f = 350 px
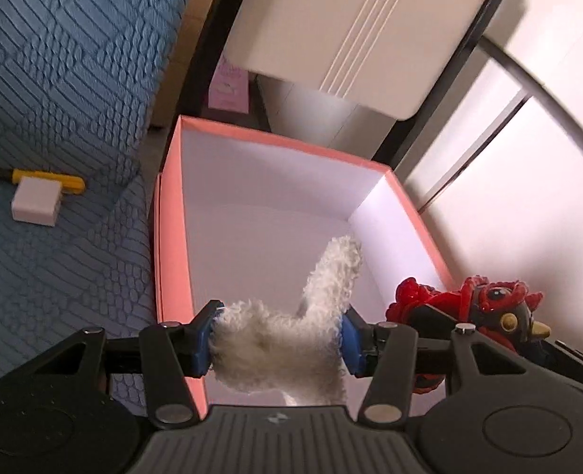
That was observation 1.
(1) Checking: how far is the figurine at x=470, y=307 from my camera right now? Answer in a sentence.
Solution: It's 15 cm away.
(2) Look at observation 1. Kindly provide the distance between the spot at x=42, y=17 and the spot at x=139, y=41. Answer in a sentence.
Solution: It's about 11 cm.
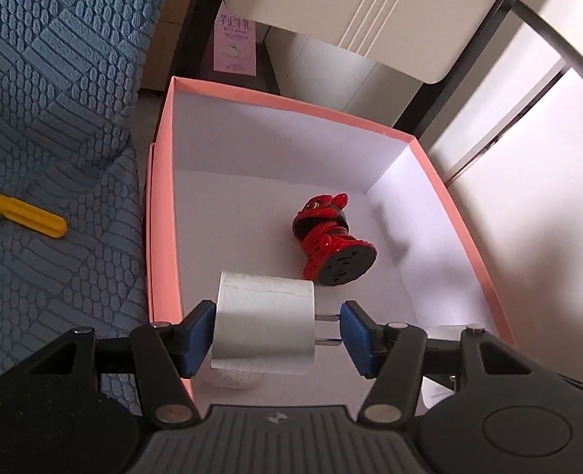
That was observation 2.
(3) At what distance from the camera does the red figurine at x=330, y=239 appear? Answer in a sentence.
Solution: I'd estimate 34 cm.
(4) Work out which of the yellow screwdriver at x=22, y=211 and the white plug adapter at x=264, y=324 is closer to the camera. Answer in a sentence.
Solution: That's the white plug adapter.
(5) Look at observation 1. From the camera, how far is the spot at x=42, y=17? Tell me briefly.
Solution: Somewhere near 22 cm.
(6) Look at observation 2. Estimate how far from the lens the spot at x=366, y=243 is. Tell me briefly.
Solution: 34 cm, roughly.
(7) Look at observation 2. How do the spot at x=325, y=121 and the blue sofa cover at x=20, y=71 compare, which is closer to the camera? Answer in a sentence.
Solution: The blue sofa cover at x=20, y=71 is closer to the camera.
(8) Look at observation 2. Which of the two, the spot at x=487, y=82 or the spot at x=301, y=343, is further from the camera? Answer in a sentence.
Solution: The spot at x=487, y=82 is the more distant one.
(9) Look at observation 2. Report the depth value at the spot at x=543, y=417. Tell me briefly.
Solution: Around 5 cm.
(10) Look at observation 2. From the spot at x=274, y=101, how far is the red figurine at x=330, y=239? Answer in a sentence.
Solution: My estimate is 15 cm.
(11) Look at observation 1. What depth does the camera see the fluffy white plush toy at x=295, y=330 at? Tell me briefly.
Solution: Close to 13 cm.
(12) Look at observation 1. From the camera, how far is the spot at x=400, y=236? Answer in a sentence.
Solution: I'd say 47 cm.
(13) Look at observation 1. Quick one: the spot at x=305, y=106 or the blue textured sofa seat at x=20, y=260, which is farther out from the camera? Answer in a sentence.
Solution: That would be the spot at x=305, y=106.
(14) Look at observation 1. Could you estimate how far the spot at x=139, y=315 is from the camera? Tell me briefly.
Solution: 32 cm.
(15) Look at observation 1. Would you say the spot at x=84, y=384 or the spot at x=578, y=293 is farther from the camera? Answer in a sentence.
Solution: My answer is the spot at x=578, y=293.
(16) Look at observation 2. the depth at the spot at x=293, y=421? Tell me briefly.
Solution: Looks like 6 cm.
